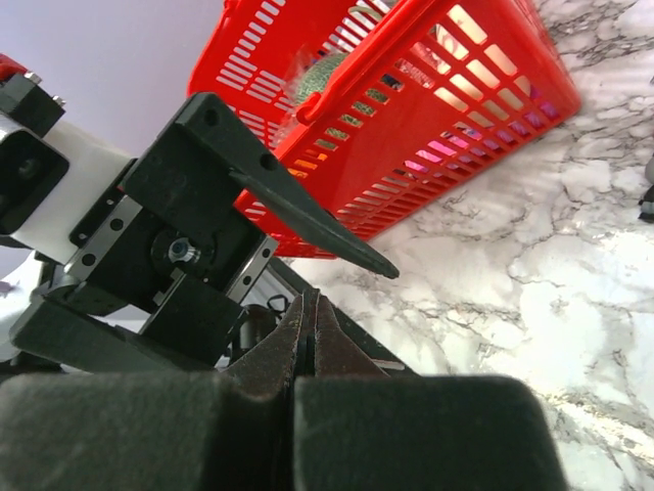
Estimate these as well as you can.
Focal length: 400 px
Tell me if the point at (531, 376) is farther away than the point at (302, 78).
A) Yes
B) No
B)
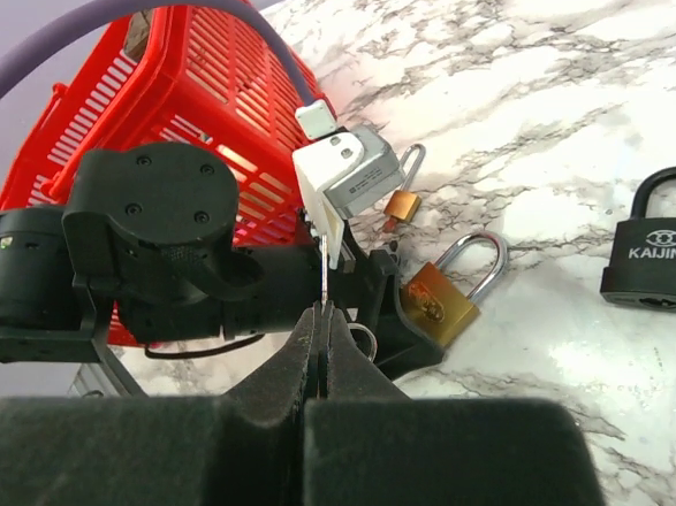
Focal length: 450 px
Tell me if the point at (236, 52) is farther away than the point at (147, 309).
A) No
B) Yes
B)
